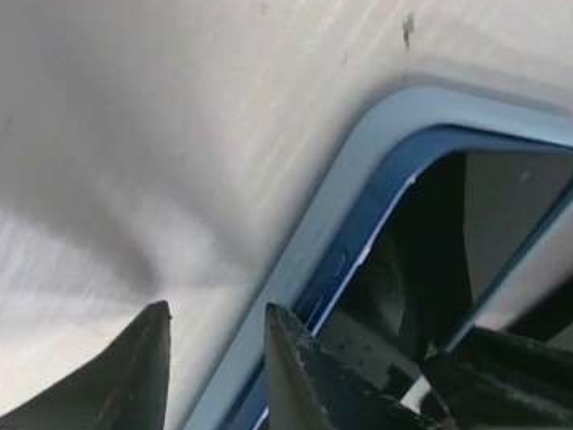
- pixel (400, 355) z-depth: 18.3cm
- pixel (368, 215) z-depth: 13.2cm
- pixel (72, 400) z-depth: 8.4cm
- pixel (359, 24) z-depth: 11.9cm
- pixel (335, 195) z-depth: 13.7cm
